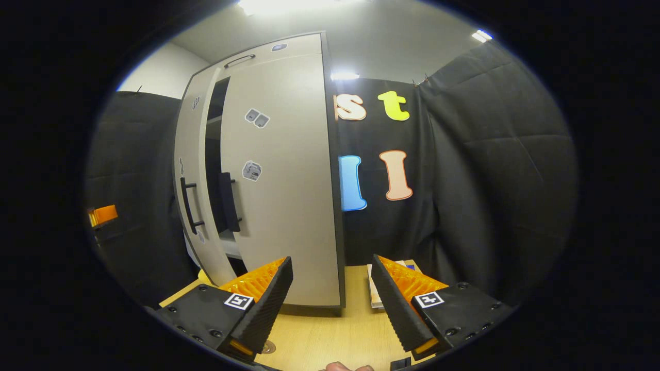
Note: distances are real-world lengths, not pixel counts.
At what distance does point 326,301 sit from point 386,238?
0.639 m

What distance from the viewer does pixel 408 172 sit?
0.908 meters

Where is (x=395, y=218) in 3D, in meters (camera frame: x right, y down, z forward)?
(0.370, 0.192, 0.897)

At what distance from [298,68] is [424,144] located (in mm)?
943

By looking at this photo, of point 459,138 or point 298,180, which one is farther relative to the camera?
point 459,138

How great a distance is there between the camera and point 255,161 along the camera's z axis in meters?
0.287

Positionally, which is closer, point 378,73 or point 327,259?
point 327,259

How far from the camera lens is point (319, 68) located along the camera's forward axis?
271 millimetres

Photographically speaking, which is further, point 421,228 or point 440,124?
point 421,228

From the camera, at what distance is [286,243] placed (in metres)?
0.319

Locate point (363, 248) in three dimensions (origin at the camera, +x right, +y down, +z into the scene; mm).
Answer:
(180, 384, 878)

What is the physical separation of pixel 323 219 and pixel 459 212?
0.776 meters

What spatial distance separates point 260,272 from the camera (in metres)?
0.107

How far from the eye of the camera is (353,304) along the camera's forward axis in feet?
1.636

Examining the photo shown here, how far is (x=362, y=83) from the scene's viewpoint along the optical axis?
0.910m

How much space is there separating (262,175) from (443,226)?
0.968 m

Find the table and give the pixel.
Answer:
(319, 335)

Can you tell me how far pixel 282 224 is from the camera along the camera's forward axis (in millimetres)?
312
